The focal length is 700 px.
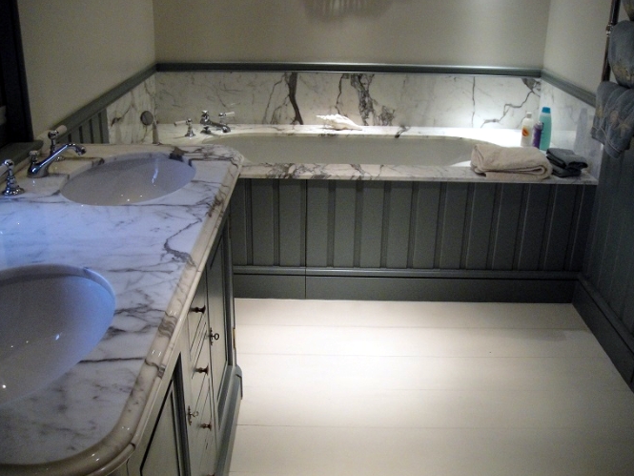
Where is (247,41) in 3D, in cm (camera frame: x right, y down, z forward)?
(-35, -98, 350)

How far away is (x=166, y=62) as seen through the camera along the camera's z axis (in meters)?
3.50

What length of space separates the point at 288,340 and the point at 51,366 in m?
1.55

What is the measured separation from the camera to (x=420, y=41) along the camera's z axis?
3488 millimetres

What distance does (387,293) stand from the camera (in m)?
2.96

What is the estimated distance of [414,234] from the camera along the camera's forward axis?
2868 mm

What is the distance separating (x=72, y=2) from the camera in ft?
7.74

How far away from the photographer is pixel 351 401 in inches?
90.5

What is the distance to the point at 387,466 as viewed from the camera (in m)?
2.02

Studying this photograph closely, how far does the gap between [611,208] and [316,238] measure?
1.14 metres

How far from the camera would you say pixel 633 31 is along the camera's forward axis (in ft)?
7.37

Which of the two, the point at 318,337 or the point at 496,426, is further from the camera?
the point at 318,337

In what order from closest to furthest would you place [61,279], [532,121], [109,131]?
[61,279] < [109,131] < [532,121]

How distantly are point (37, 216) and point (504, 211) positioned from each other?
191cm

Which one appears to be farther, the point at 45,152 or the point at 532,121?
the point at 532,121

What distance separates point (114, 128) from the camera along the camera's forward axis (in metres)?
2.78

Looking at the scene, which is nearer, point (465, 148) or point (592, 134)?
point (592, 134)

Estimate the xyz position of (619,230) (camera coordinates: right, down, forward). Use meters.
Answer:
(1.10, -0.03, 2.56)

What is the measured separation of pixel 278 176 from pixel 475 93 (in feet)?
4.36

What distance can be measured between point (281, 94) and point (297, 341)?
146cm

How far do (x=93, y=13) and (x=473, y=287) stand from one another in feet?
6.05

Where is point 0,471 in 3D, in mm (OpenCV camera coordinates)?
(-348, 257, 766)

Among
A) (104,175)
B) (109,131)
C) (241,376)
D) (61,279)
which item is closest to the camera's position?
(61,279)
